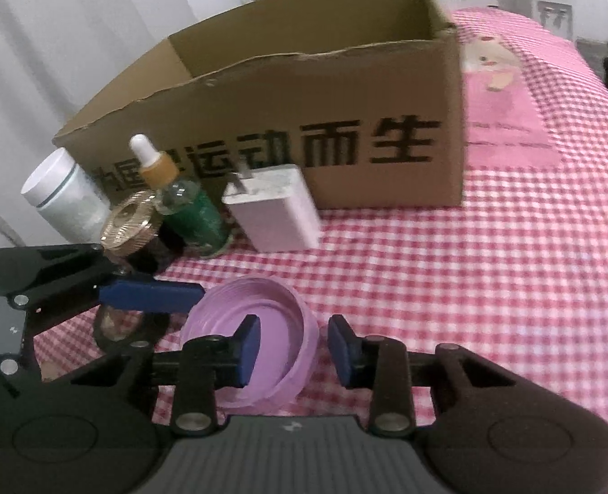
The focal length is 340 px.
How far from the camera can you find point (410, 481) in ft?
0.13

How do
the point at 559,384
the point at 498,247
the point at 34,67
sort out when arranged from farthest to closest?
the point at 34,67
the point at 498,247
the point at 559,384

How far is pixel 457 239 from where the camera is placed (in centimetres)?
17.8

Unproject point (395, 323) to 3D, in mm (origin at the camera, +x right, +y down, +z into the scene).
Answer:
(46, 38, 162)

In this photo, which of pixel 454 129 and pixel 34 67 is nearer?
pixel 454 129

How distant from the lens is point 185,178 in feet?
0.65

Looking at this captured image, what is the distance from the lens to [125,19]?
1.03m

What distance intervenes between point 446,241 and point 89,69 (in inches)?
53.28

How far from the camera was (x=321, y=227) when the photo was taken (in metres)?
0.22

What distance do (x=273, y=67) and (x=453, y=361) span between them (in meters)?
0.14

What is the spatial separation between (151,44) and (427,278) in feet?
5.15

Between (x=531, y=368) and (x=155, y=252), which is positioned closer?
(x=531, y=368)

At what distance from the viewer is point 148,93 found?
0.32 meters

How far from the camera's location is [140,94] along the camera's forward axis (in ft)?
1.02

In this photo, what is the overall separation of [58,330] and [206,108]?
0.24 meters

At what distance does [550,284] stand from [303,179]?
0.15 m

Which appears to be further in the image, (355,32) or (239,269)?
(355,32)

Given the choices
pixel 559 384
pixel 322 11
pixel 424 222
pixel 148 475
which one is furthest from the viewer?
pixel 322 11

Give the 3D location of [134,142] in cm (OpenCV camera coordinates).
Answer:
(-9.5, -5.9, 16.8)

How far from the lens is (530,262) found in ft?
0.51

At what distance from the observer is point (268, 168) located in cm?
19.3

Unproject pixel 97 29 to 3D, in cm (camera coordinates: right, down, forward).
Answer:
(-80.0, -85.4, 93.0)

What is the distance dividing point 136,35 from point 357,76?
146.3 centimetres
